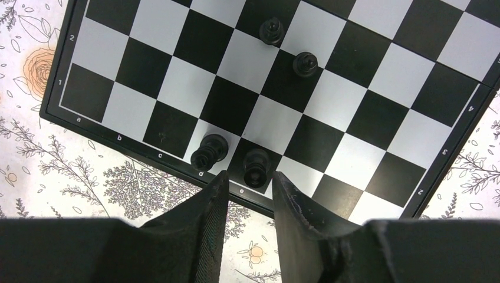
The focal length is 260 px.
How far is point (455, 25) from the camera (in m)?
0.16
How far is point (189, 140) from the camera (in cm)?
17.9
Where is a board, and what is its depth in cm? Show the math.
Position in the image: (169, 76)
Edges: (40, 112), (481, 112)
Span in the image = 481 - 40 = 441 px
Actual span ~ 30.2 cm
Distance from the camera = focal length * actual span / span in the image = 260 * 30.2 / 441 = 17.8 cm
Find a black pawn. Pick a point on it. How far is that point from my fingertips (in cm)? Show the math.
Where the fingertips would meet: pixel (251, 175), depth ~ 14.9 cm
Black pawn: pixel (210, 153), depth ~ 14.9 cm
Forward = object depth - fingertip depth = 14.9 - 14.9 = 0.0 cm
Right of the fingertips ~ -2.3 cm
Down from the fingertips ~ -1.3 cm
Distance = sqrt(forward**2 + right**2 + down**2) = sqrt(0.0**2 + (-2.3)**2 + (-1.3)**2) = 2.6 cm
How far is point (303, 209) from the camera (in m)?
0.09
